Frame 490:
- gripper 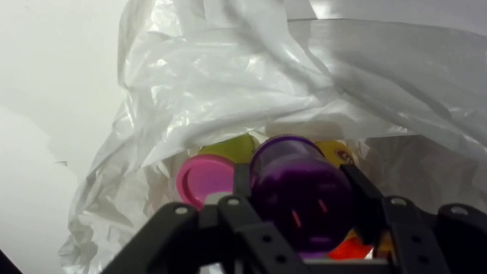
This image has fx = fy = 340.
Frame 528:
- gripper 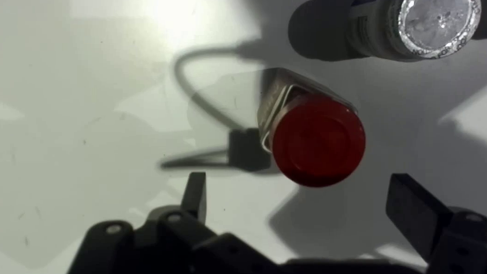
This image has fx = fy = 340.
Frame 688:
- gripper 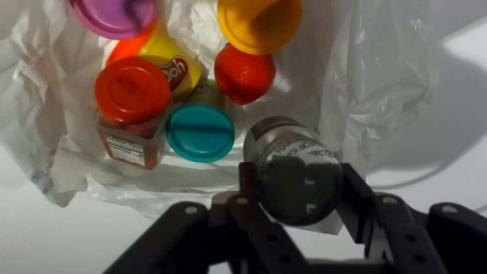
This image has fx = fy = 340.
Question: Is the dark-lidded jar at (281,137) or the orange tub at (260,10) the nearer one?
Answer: dark-lidded jar

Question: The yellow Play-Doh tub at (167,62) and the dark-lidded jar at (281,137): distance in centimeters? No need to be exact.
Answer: 11

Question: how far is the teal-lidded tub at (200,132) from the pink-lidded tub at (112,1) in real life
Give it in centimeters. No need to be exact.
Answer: 10

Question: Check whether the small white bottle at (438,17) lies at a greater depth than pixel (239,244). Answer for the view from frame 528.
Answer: yes

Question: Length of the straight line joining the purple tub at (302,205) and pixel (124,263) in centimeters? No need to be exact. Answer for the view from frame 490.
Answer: 8

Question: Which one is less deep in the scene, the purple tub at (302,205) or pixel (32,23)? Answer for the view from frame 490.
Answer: purple tub at (302,205)

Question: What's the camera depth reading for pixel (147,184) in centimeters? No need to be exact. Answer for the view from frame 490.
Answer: 22

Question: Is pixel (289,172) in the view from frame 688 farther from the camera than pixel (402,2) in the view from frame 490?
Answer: no

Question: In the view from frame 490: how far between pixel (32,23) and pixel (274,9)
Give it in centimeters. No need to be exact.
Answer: 19

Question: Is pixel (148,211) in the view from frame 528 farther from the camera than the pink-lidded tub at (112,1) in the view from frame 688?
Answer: yes

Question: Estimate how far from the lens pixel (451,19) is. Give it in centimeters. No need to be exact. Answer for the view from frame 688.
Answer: 26

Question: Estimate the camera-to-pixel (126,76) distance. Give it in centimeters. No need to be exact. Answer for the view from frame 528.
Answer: 26

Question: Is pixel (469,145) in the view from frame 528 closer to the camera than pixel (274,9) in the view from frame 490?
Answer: no

